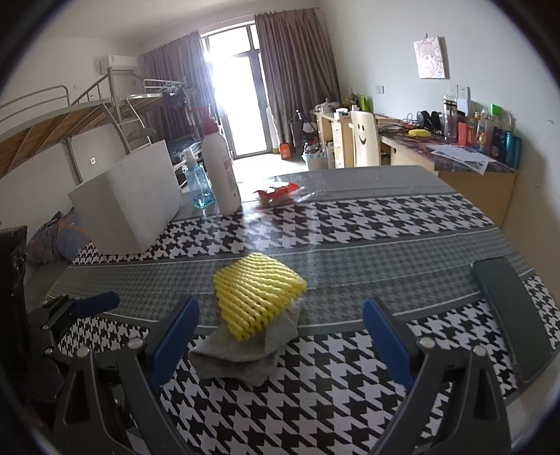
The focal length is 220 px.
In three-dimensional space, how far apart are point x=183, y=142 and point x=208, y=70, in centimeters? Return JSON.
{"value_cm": 140.5}
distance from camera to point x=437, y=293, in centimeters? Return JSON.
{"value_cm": 17.5}
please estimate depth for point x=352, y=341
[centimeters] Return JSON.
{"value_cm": 16.1}
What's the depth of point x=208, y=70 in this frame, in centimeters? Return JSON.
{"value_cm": 270.8}
